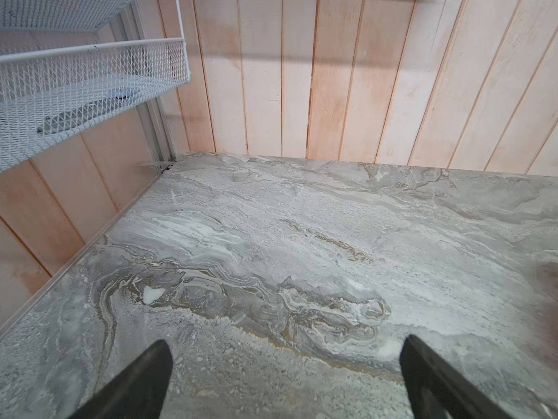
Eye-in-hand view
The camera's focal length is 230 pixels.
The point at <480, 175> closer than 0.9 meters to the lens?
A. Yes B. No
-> A. Yes
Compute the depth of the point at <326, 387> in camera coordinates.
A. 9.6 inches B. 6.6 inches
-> B. 6.6 inches
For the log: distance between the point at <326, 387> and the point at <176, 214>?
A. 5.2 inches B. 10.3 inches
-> B. 10.3 inches
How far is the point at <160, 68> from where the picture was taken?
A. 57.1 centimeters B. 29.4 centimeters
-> B. 29.4 centimeters
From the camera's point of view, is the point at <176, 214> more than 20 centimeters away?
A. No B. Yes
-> B. Yes
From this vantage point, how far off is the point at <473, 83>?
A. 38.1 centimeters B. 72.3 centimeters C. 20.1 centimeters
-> A. 38.1 centimeters
